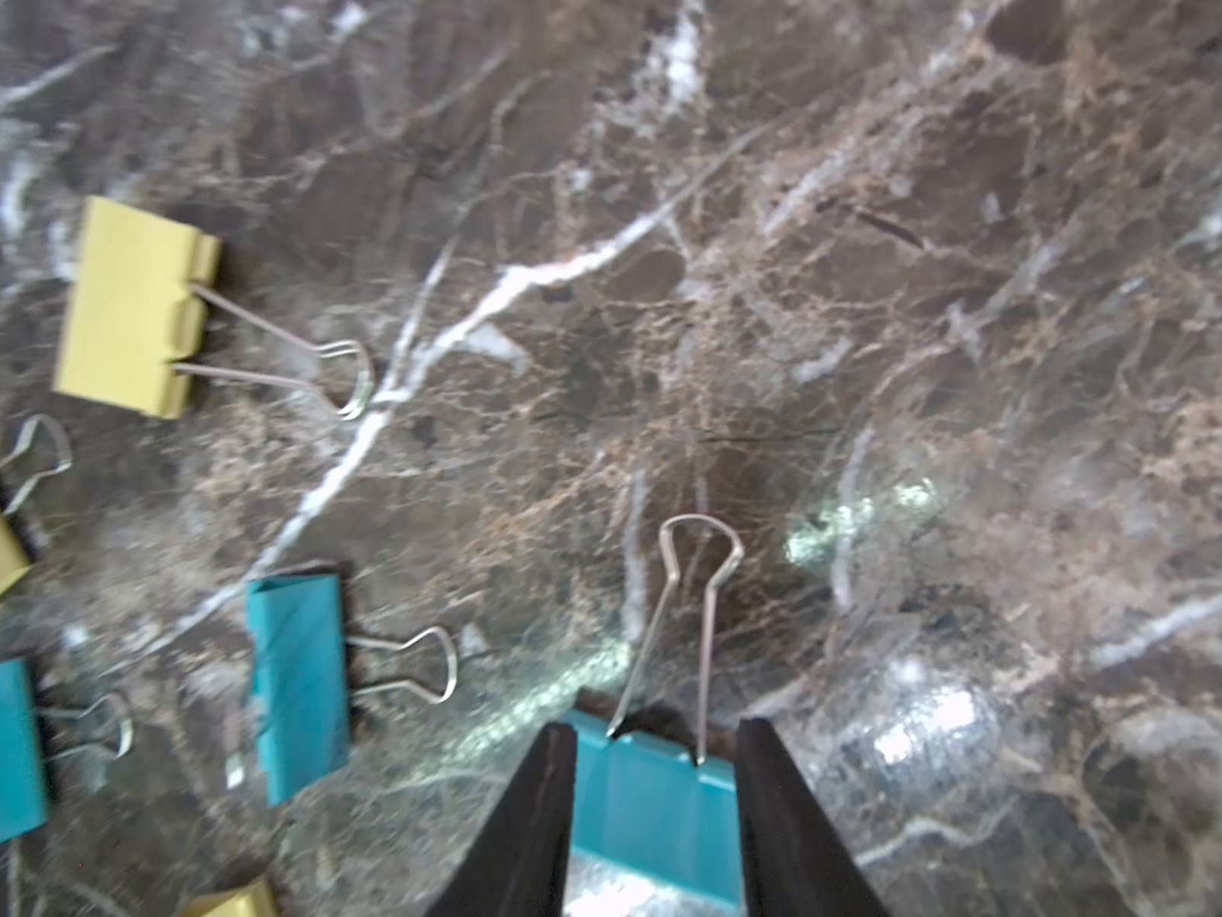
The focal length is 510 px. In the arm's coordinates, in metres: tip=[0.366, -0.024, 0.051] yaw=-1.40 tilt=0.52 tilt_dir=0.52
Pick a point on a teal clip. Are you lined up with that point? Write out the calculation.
Teal clip: pixel (653, 803)
Where the gripper would land: (679, 672)
Error right in the image ≈ -0.004 m
Error up in the image ≈ -0.026 m
Image right, in the arm's axes = (cos(yaw), sin(yaw)) = (cos(-1.40), sin(-1.40)) = (0.170, -0.985)
Image up, in the arm's axes = (-sin(yaw), cos(yaw)) = (0.985, 0.170)
Move = error right × image right + error up × image up = -0.004 × (0.170, -0.985) + (-0.026) × (0.985, 0.170) = (-0.026, 0.000) m
Goal = tip + move = (0.366, -0.024) + (-0.026, 0.000) = (0.340, -0.024) m
Distance to move = √((-0.026)² + 0.000²) = 0.026 m
Lined up (within 0.02 m)? 0.026 ≥ 0.02, so no
